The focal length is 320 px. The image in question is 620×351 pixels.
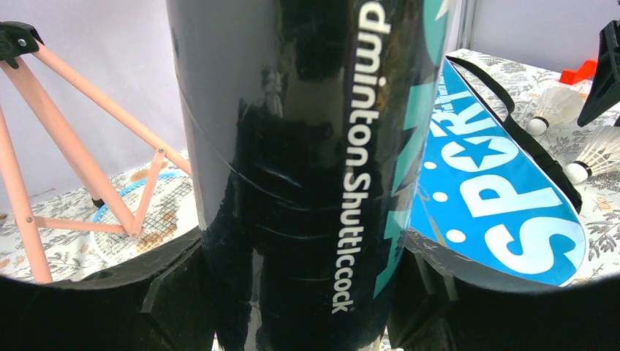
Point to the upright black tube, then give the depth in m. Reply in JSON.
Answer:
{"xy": [292, 146], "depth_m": 0.061}

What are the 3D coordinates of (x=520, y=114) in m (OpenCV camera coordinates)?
(0.377, -0.117, 0.563)

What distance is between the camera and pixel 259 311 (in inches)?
3.24

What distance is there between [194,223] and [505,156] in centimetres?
47.0

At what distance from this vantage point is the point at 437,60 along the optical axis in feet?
0.215

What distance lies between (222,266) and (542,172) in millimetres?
460

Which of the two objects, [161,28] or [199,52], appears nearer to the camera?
[199,52]

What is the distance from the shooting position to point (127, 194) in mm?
562

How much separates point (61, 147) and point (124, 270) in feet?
1.199

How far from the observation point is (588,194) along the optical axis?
1.310 feet

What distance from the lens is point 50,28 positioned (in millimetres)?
486

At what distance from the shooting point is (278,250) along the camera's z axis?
0.072 m

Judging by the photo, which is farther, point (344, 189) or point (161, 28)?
point (161, 28)

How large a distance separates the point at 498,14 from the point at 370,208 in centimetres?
91.2

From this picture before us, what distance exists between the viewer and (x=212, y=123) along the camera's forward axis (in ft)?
0.215

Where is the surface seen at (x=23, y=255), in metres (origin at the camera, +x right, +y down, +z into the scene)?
(-0.446, 0.118, 0.481)

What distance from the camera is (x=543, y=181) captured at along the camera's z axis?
0.396m

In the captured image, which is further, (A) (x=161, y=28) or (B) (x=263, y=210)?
(A) (x=161, y=28)
